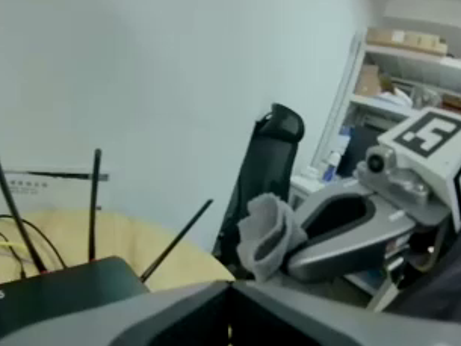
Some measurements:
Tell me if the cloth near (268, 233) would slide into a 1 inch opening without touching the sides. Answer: No.
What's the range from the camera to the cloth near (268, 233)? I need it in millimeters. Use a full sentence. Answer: The distance between the lens and the cloth near (268, 233) is 143 millimeters.
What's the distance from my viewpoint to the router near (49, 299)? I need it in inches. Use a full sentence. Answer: The camera sees the router near (49, 299) at a depth of 9.0 inches.
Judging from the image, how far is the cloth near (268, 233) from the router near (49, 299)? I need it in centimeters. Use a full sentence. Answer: The distance from the cloth near (268, 233) to the router near (49, 299) is 29.4 centimeters.
